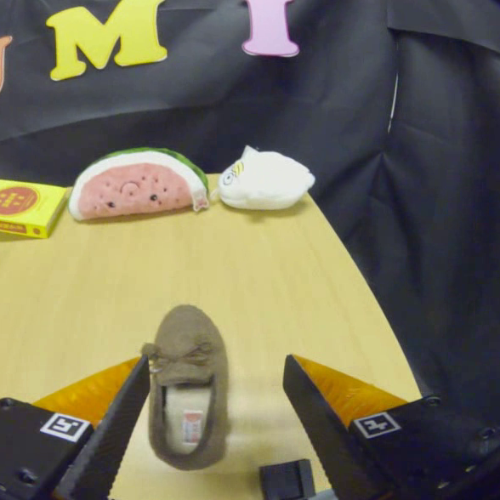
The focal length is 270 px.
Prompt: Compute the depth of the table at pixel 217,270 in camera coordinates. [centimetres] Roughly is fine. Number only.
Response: 45

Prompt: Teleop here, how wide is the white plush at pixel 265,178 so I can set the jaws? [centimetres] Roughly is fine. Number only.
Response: 19

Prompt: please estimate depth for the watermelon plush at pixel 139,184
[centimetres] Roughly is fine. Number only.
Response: 51

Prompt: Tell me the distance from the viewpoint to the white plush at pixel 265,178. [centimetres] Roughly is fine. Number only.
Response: 52

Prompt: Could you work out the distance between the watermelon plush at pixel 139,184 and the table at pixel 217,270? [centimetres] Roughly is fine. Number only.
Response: 25

